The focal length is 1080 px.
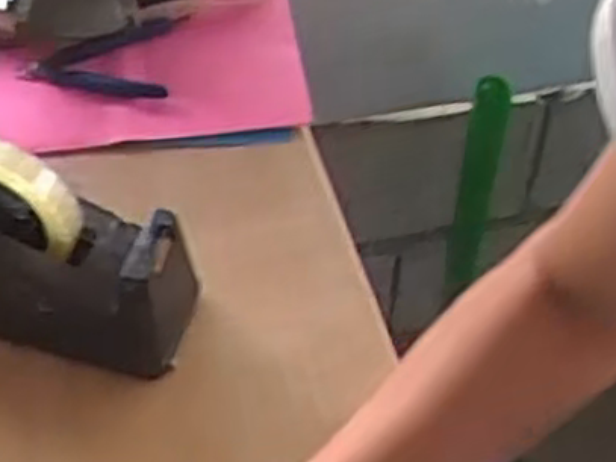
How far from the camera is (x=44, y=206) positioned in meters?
0.622

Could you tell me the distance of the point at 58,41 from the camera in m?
0.847

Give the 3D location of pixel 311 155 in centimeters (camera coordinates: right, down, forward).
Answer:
(0.2, -5.6, 80.7)

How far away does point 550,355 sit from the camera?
484 mm

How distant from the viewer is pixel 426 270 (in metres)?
1.582

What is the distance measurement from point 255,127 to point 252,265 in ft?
0.475

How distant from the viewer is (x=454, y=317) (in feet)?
1.660

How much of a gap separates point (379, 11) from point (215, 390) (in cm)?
60.8

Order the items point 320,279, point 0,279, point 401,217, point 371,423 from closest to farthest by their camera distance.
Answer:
point 371,423
point 0,279
point 320,279
point 401,217

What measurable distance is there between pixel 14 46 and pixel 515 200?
88.2cm

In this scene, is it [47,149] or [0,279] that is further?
[47,149]

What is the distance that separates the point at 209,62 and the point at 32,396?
0.321 meters

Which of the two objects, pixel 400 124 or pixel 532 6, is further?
pixel 400 124

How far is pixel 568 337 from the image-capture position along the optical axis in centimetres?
48.4

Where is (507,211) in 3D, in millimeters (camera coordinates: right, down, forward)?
(284, -28, 1565)

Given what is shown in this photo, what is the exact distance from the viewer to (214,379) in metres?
0.677

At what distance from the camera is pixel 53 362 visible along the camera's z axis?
2.210 feet

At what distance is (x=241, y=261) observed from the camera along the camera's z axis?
0.728 meters

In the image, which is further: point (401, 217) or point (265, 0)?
point (401, 217)

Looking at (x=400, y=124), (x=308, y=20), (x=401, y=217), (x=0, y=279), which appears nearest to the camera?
(x=0, y=279)

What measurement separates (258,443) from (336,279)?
0.421 feet

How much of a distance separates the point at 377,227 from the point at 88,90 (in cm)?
73.1

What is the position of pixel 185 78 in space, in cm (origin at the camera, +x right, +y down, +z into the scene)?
(-9.6, -12.0, 84.8)
